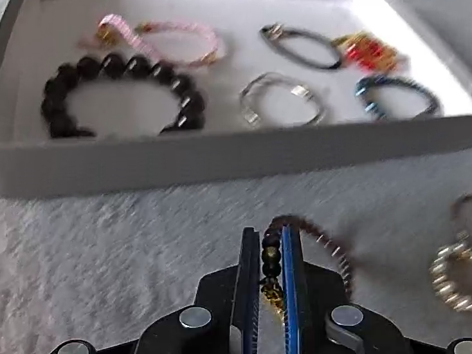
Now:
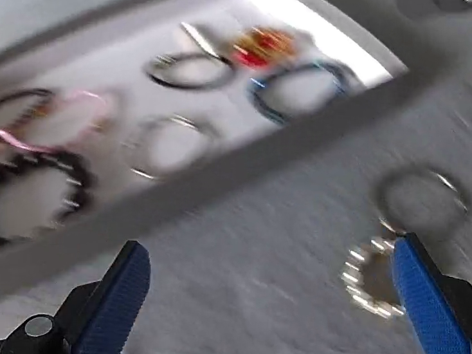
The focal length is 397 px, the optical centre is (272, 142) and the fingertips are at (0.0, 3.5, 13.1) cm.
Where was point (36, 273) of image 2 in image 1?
[120, 180]
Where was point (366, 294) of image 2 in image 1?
[450, 288]
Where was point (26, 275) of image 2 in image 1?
[106, 179]
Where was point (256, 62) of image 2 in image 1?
[362, 61]
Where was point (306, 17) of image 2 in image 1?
[409, 40]
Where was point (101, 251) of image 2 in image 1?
[206, 182]
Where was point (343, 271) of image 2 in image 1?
[433, 264]
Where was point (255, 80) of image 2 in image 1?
[360, 76]
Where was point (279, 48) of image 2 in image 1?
[382, 58]
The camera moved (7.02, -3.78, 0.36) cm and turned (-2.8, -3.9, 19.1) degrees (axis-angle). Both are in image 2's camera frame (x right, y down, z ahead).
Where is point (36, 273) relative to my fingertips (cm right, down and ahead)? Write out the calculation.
In image 1: (120, 180)
Lens distortion: too large to triangulate
Depth by eye ≈ 15.7 cm
Right of the camera ≈ -11.3 cm
Down from the camera ≈ 6.2 cm
From the fingertips = (right, down, depth) - fingertips = (-11.3, 6.2, 15.7) - (0.0, 3.5, 13.1) = (-11.3, 2.7, 2.6) cm
If I closed now, would that point be between the fingertips? no
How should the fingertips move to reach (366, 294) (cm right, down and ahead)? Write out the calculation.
In image 1: (450, 288)
Lens distortion: too large to triangulate
Depth by eye ≈ 16.1 cm
Right of the camera ≈ 4.1 cm
Down from the camera ≈ 6.6 cm
From the fingertips = (right, down, depth) - fingertips = (4.1, 6.6, 16.1) - (0.0, 3.5, 13.1) = (4.1, 3.1, 3.0) cm
If I closed now, would that point be between the fingertips? no
